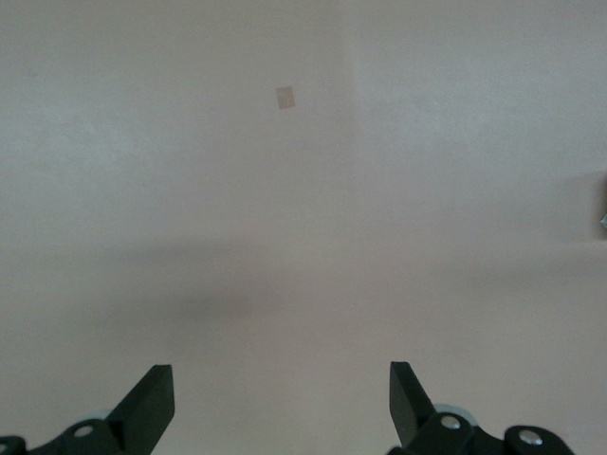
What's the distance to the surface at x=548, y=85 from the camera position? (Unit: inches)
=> 20.6 in
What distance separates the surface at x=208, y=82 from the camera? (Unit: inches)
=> 20.8 in
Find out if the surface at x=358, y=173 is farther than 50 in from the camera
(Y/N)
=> N
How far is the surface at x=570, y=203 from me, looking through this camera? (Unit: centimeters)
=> 55.1 cm
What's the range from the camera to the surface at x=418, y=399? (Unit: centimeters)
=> 11.8 cm
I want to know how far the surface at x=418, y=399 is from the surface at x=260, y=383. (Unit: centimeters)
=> 53.6 cm
